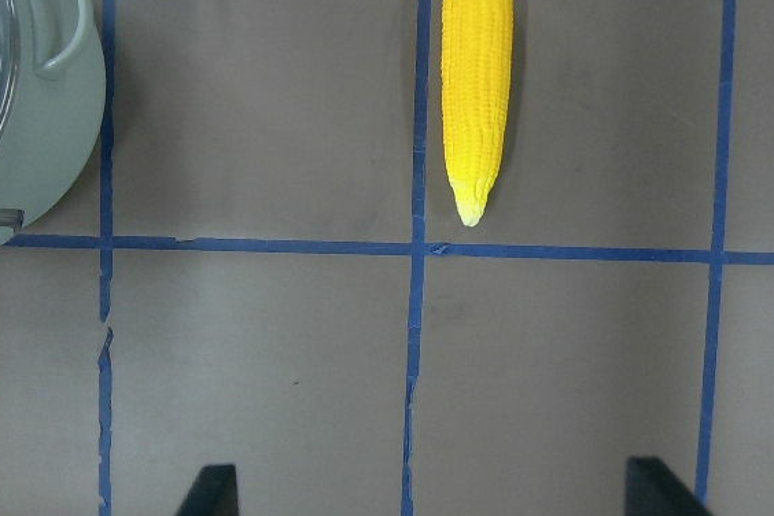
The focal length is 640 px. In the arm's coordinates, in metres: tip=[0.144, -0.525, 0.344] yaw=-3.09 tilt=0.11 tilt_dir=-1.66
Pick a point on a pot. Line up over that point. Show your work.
Pot: at (22, 72)
Going straight down, the gripper lands at: (393, 320)
Error right in the picture ≈ -0.211 m
Error up in the picture ≈ 0.162 m
Picture right, in the arm's axes = (cos(yaw), sin(yaw)) = (cos(-3.09), sin(-3.09)) = (-0.999, -0.052)
Picture up, in the arm's axes = (-sin(yaw), cos(yaw)) = (0.052, -0.999)
Move = error right * picture right + error up * picture up = -0.211 * (-0.999, -0.052) + 0.162 * (0.052, -0.999) = (0.219, -0.151) m
Goal = tip + move = (0.144, -0.525) + (0.219, -0.151) = (0.363, -0.676) m
Length of the move = sqrt(0.219^2 + (-0.151)^2) = 0.266 m
Lined up before moving (within 0.02 m)? 0.266 >= 0.02, so no
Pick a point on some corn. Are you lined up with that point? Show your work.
Corn: at (476, 7)
Going straight down, the gripper lands at: (393, 320)
Error right in the picture ≈ 0.062 m
Error up in the picture ≈ 0.225 m
Picture right, in the arm's axes = (cos(yaw), sin(yaw)) = (cos(-3.09), sin(-3.09)) = (-0.999, -0.052)
Picture up, in the arm's axes = (-sin(yaw), cos(yaw)) = (0.052, -0.999)
Move = error right * picture right + error up * picture up = 0.062 * (-0.999, -0.052) + 0.225 * (0.052, -0.999) = (-0.050, -0.228) m
Goal = tip + move = (0.144, -0.525) + (-0.050, -0.228) = (0.094, -0.753) m
Length of the move = sqrt((-0.050)^2 + (-0.228)^2) = 0.233 m
Lined up (within 0.02 m)? 0.233 >= 0.02, so no
